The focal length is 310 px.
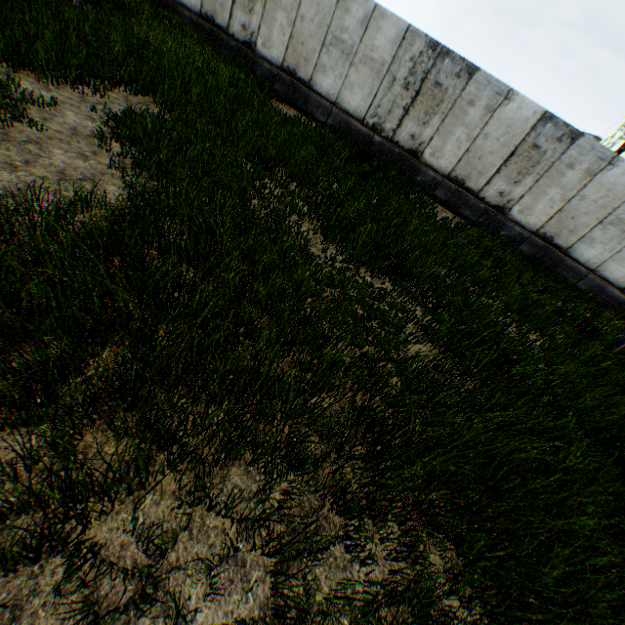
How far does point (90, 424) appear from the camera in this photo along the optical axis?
2.59 metres

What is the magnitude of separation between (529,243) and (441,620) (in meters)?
12.2

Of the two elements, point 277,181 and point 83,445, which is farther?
point 277,181

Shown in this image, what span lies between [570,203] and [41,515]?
14177 mm

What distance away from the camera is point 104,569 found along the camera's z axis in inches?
74.0

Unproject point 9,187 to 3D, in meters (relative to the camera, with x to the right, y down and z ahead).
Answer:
(-3.74, -1.53, 3.85)

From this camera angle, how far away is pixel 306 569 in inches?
100

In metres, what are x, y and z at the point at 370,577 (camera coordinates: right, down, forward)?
(0.50, 2.30, 2.71)

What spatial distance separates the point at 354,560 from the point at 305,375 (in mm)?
1661

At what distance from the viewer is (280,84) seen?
11820mm

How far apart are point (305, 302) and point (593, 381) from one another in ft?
22.0

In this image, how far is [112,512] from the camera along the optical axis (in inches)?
90.1

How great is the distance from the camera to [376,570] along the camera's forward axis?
2762 millimetres

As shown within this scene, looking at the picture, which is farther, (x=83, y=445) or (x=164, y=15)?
(x=164, y=15)

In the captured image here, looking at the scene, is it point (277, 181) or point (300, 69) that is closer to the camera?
point (277, 181)

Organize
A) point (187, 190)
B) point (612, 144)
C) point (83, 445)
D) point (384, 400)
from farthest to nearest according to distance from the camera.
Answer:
point (612, 144), point (187, 190), point (384, 400), point (83, 445)

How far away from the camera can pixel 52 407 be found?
7.75 feet

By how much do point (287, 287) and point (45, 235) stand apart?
108 inches

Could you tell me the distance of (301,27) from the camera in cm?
1070

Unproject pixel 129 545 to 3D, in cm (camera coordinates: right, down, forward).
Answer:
(-130, 165, 221)

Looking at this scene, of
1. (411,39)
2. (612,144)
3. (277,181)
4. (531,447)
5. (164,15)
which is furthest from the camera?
(612,144)

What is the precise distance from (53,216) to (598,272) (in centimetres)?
1509

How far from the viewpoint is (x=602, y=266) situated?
35.8 ft
